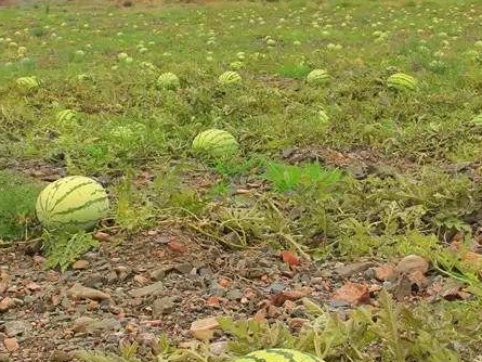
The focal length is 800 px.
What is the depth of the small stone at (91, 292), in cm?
374.0
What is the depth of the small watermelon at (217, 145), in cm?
600.8
